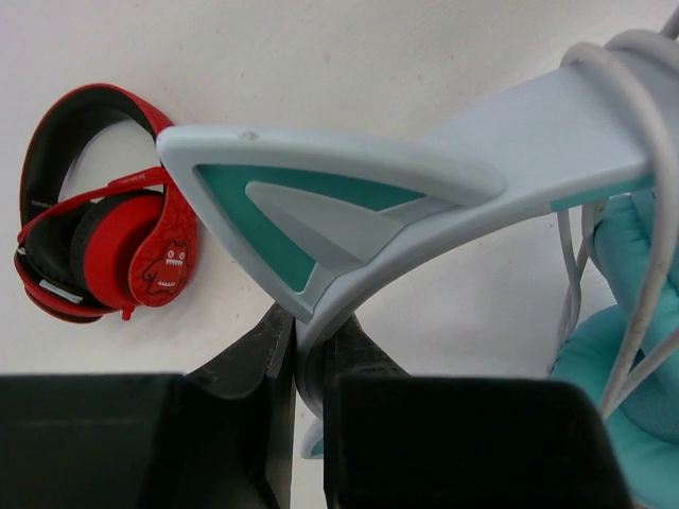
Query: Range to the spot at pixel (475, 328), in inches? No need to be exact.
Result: Approximately 11 in.
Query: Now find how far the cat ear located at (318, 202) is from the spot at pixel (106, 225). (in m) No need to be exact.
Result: About 0.24 m.
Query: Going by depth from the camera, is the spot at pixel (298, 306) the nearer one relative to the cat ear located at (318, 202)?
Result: no
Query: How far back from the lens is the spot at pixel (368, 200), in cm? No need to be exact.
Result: 7 cm from the camera.
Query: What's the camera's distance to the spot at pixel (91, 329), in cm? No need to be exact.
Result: Somewhere near 38 cm.
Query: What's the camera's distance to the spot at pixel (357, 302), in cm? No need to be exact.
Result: Estimated at 9 cm.
